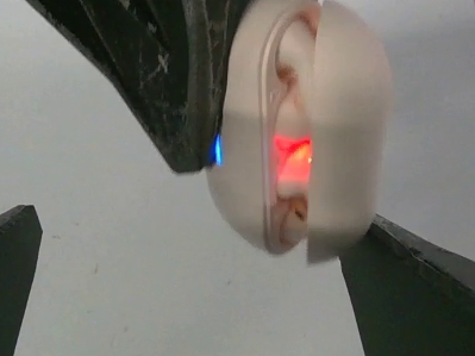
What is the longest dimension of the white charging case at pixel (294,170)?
I'd say 6.0 centimetres.
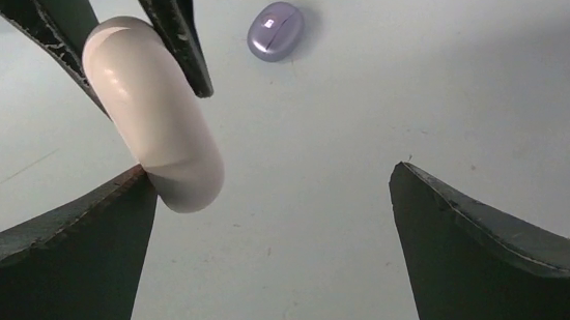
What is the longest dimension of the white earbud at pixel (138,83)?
I'd say 6.3 centimetres.
